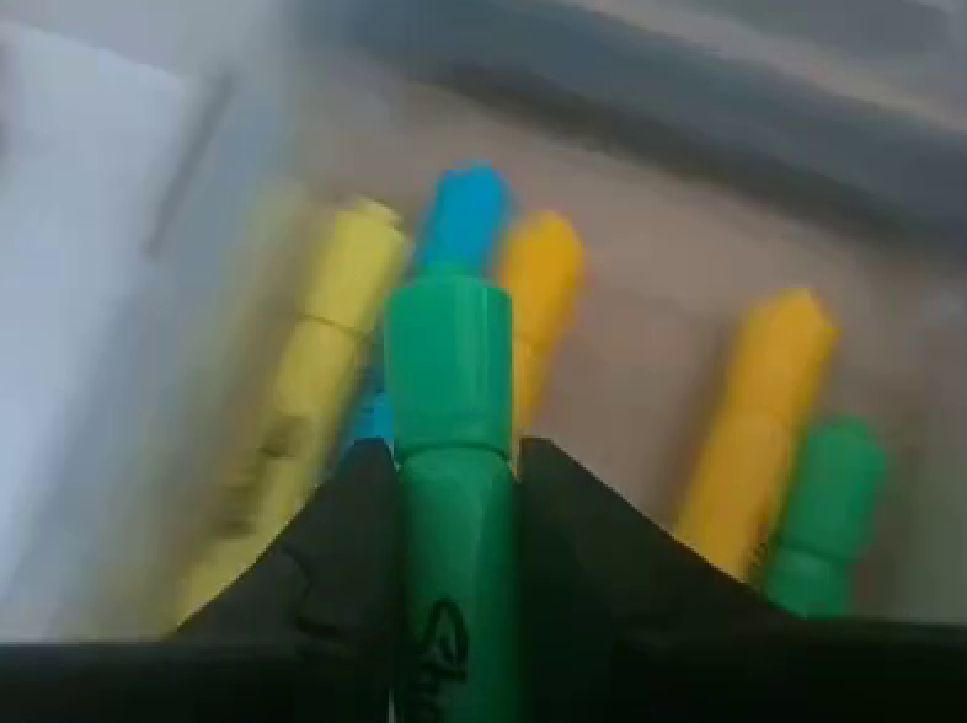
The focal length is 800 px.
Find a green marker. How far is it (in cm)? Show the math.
Location: (842, 468)
Opposite edges: (789, 505), (867, 528)
Size in pixels = sqrt((867 - 789)**2 + (528 - 505)**2) = 81 px
True size ~ 1.5 cm
Depth = focal length * true size / size in pixels = 800 * 1.5 / 81 = 14.8 cm
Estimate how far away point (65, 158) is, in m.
0.185
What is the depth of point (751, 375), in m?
0.158
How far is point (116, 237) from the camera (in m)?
0.179
